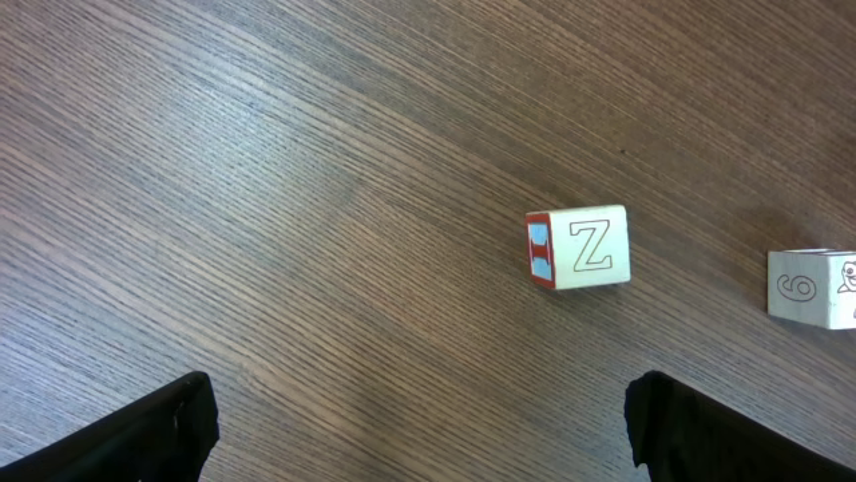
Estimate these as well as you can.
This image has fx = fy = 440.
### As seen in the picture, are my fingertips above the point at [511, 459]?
yes

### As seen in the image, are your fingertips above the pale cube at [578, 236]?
no

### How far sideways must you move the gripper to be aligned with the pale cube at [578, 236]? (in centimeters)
right: 5.6

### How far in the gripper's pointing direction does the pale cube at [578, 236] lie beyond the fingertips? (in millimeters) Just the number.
77

